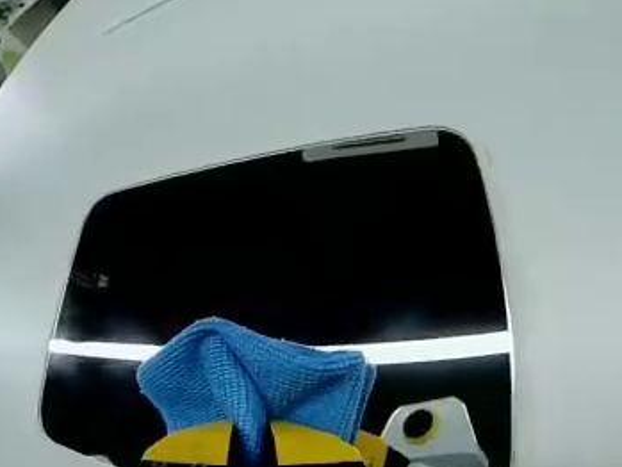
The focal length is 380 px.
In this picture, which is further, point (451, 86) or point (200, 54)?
point (200, 54)

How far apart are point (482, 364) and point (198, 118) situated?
0.228 m

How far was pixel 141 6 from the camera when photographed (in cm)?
44.8

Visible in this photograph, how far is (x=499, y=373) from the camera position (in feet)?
0.378

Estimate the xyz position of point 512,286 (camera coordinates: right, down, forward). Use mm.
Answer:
(83, 19, 136)

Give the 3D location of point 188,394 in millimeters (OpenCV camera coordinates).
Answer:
(-42, 57, 119)

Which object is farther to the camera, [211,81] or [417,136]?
[211,81]

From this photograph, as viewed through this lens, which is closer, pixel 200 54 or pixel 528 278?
pixel 528 278

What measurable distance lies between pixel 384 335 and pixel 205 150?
0.521 ft

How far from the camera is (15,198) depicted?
29.6 centimetres

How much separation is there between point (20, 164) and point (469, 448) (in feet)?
1.549

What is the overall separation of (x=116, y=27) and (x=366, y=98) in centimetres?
45.6

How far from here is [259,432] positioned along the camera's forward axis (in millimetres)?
101

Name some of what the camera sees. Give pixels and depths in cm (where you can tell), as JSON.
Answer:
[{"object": "mirror", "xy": [300, 243]}, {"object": "bunched cloth", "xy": [255, 373], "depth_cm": 11.2}]

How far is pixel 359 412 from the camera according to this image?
0.369 feet

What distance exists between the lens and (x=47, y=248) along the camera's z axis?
0.770 feet

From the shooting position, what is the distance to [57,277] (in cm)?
21.5

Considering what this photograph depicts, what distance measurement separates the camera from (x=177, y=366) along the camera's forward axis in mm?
120
